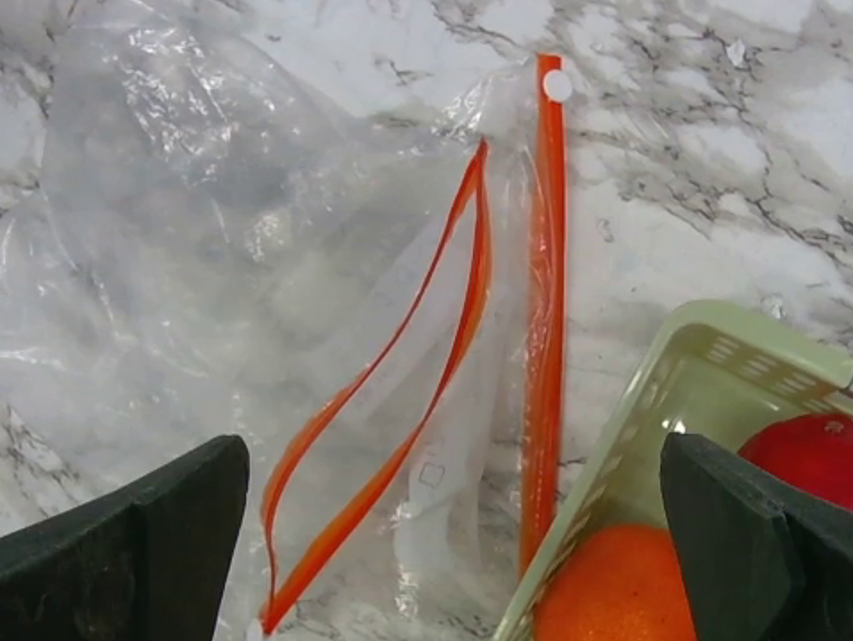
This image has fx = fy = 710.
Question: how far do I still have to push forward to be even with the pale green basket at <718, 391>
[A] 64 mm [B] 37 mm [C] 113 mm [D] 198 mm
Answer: C

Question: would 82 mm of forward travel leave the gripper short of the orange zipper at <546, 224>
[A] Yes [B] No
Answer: A

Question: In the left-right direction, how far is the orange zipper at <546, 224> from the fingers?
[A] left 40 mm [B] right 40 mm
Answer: B

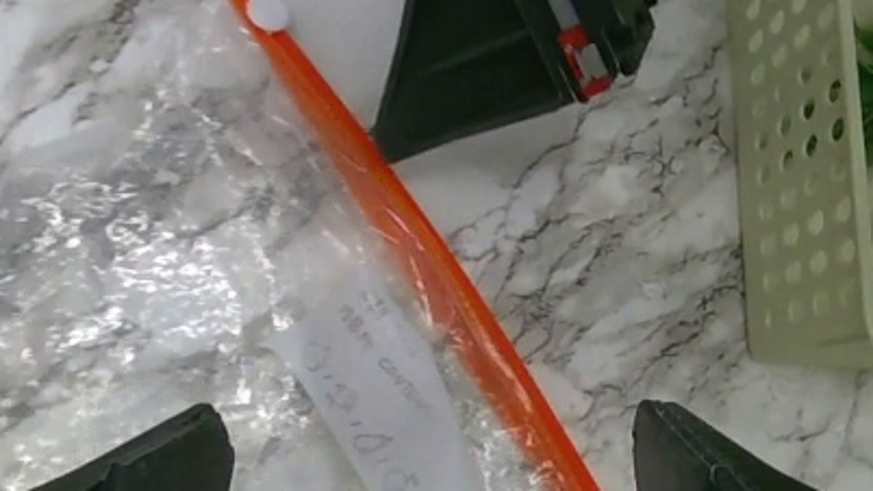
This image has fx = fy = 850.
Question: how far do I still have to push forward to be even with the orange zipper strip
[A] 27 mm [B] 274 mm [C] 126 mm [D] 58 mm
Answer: C

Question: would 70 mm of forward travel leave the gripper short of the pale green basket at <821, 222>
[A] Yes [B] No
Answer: A

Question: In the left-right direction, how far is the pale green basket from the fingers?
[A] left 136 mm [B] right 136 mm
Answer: B

